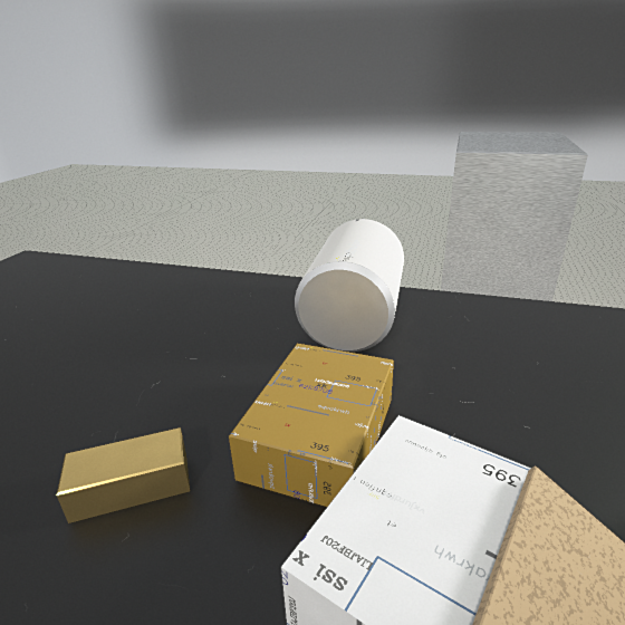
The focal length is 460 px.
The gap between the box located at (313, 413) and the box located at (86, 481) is 0.024m.
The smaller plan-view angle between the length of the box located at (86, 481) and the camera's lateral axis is 18 degrees.
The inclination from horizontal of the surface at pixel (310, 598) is 90 degrees.
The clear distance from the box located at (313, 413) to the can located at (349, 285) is 0.040m.
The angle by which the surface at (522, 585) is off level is 29 degrees.
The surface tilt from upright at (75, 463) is 90 degrees.
